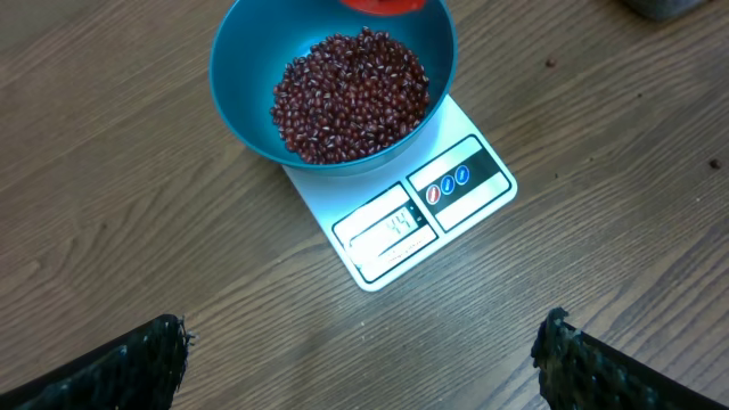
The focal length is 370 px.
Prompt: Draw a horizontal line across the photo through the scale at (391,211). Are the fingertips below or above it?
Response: below

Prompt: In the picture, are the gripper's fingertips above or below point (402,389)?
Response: above

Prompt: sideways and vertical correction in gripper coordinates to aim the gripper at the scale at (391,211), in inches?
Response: 0.8 inches right and 2.5 inches down

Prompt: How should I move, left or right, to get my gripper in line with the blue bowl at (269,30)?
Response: left

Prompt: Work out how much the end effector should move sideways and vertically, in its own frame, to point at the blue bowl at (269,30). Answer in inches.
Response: 3.0 inches left and 2.7 inches up

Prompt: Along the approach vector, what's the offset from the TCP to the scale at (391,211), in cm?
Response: 19.6 centimetres

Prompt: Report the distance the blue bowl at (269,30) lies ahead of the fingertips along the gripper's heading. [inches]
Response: 10.0 inches

